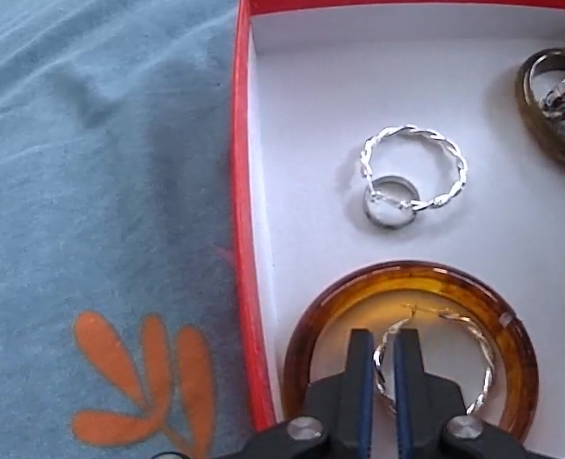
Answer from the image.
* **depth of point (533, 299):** 12.9 cm
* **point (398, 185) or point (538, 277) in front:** point (538, 277)
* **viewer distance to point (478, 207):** 14.8 cm
